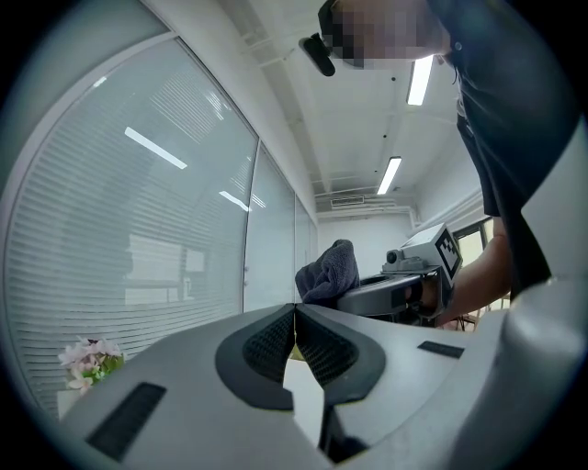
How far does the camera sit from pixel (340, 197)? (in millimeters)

3669 mm

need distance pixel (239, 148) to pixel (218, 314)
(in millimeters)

1106 mm

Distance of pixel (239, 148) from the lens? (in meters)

0.892 m

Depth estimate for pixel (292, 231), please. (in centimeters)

186.8 cm

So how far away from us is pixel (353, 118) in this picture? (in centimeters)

177.2 cm

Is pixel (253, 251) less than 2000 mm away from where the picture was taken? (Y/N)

Y

